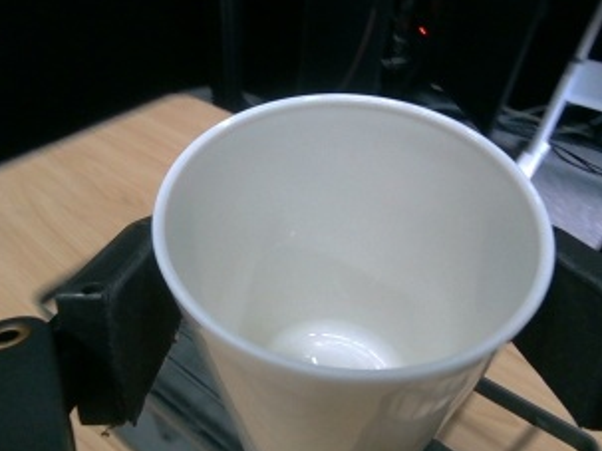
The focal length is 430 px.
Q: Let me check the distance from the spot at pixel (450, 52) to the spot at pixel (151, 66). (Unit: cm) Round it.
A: around 123 centimetres
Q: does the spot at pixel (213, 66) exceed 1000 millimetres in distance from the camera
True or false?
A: true
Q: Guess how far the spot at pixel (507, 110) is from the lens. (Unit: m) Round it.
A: around 1.92 metres
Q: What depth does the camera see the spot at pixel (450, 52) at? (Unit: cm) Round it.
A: around 182 centimetres
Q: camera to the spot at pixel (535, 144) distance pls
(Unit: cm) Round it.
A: around 167 centimetres
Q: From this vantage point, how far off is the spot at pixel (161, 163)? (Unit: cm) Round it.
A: around 47 centimetres
